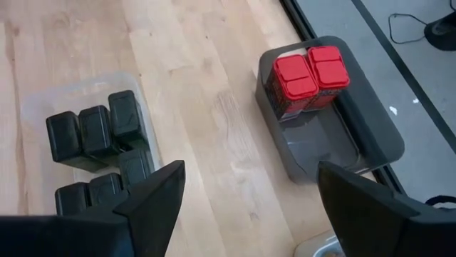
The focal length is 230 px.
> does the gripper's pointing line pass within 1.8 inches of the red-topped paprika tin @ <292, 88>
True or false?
false
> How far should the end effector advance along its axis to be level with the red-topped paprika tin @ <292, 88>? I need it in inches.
8.0 inches
